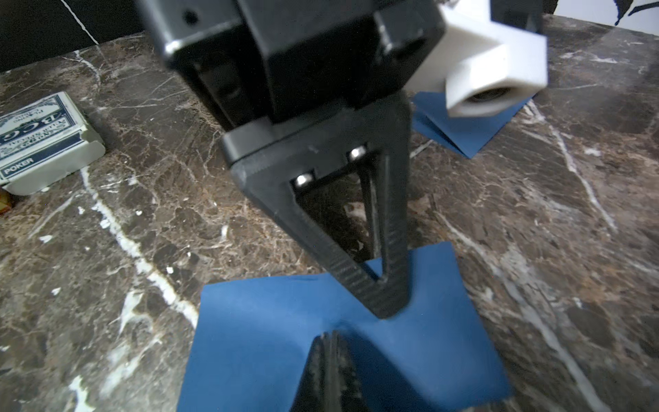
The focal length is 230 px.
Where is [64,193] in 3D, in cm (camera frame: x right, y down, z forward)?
(-19.6, -1.3, 17.2)

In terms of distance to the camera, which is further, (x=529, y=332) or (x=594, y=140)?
(x=594, y=140)

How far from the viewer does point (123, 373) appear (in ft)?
0.337

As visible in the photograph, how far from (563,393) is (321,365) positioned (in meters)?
0.096

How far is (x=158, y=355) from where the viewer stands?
0.347 feet

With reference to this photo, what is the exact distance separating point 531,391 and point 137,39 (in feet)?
1.839

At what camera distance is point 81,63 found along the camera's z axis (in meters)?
0.322

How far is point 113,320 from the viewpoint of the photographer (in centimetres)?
11.6

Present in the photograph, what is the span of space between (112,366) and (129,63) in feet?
1.196

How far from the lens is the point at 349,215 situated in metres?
0.141

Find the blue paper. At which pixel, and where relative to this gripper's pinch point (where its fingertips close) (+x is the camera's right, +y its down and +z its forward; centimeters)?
(257, 338), offset (-3.1, 0.2, 0.7)

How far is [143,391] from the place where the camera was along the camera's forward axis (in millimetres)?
98

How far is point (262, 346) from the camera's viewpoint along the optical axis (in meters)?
0.101

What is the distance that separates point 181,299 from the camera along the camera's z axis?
0.119 metres

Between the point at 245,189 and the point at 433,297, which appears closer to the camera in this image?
the point at 245,189

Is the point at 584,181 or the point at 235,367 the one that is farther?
the point at 584,181

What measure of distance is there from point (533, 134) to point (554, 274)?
0.351 ft

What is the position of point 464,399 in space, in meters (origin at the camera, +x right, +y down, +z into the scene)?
(0.051, 0.064, 0.084)
